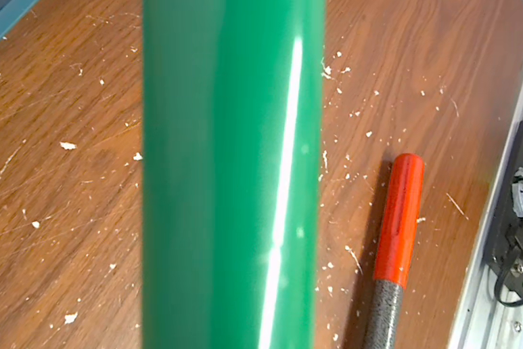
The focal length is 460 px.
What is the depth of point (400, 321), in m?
0.376
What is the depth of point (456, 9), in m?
0.530
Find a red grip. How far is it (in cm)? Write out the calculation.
Location: (410, 167)
Opposite edges: (390, 281), (411, 154)
Apparent size = sqrt((411 - 390)**2 + (281 - 154)**2) = 129 px
Physical size ~ 10.3 cm
Depth = focal length * physical size / apparent size = 460 * 10.3 / 129 = 36.7 cm
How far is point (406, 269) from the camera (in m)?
0.359
